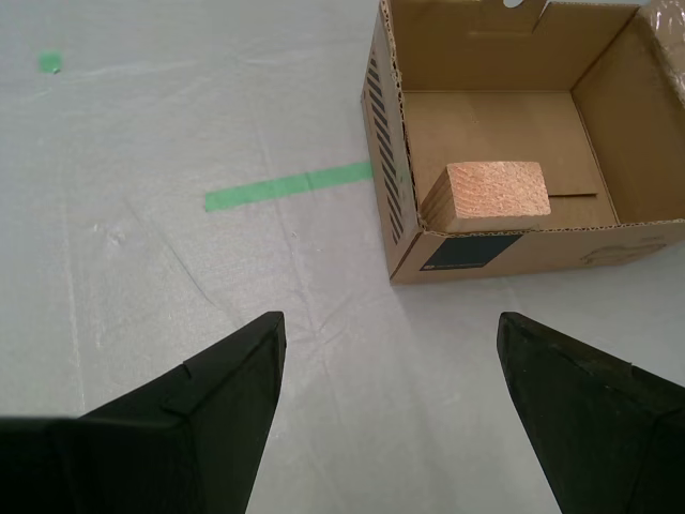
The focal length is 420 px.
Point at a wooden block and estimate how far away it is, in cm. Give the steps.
Position in the image: (500, 195)
Endpoints: (486, 162), (486, 230)
Span in the image = 230 − 162 = 68 px
Actual span ≈ 4.0 cm
Distance from the camera = focal length × actual span / span in the image = 420 × 4.0 / 68 = 24.7 cm
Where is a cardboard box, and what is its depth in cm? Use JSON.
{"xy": [569, 88], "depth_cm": 38.5}
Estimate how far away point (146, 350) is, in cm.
27.6
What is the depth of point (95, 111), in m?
0.330
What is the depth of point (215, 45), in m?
0.364
